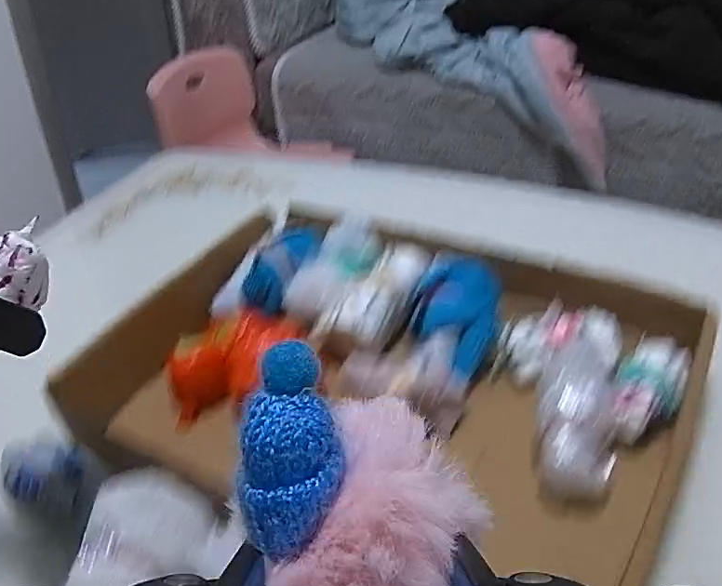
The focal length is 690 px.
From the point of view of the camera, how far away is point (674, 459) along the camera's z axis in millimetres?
265

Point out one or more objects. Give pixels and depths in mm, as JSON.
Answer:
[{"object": "pink fluffy toy", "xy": [371, 549], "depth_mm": 113}]

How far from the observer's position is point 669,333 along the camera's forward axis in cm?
37.8

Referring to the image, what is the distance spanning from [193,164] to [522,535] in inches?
22.22

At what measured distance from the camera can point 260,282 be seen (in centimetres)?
43.3

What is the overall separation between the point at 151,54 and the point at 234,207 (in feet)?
5.46

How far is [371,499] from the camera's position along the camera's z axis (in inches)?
4.70

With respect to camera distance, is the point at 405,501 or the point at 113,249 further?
the point at 113,249

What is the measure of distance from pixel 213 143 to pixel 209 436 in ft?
3.29

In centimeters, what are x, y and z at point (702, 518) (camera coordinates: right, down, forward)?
(16.8, 10.5, 29.5)

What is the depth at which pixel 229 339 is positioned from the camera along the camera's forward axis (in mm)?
394

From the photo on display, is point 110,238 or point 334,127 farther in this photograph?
point 334,127

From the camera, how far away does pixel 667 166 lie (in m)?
1.08

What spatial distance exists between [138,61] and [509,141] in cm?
137.8

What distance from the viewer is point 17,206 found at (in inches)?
57.98

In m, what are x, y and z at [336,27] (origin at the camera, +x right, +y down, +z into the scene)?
(-0.054, -0.605, 1.491)

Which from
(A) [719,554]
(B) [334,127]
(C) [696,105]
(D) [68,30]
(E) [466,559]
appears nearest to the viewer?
(E) [466,559]

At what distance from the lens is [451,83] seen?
120.2 cm
